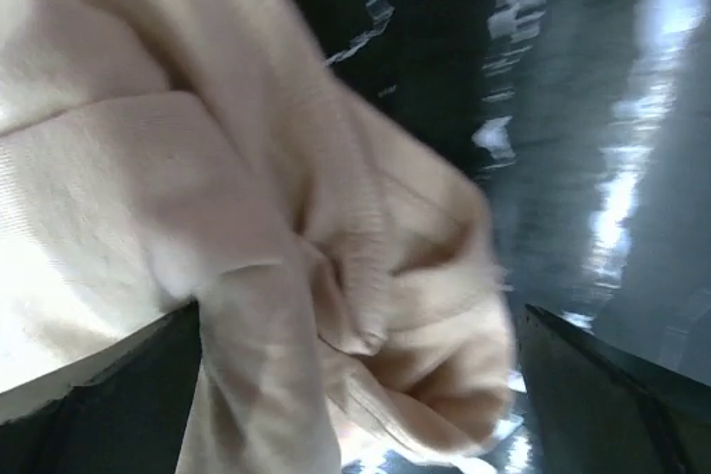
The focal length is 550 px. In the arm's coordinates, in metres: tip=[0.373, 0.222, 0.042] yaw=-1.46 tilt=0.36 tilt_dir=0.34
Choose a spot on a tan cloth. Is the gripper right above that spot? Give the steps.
Tan cloth: pixel (141, 141)
Spot straight below the gripper: (359, 315)
Offset right in the picture: about -0.045 m
Offset up in the picture: about 0.052 m
Picture right, in the arm's axes = (cos(yaw), sin(yaw)) = (cos(-1.46), sin(-1.46)) = (0.111, -0.994)
Picture up, in the arm's axes = (-sin(yaw), cos(yaw)) = (0.994, 0.111)
Move = offset right * picture right + offset up * picture up = -0.045 * (0.111, -0.994) + 0.052 * (0.994, 0.111) = (0.047, 0.051) m
Target = tip + move = (0.373, 0.222) + (0.047, 0.051) = (0.420, 0.273) m
Length of the move = sqrt(0.047^2 + 0.051^2) = 0.069 m
Lined up (within 0.02 m)? 0.069 >= 0.02, so no
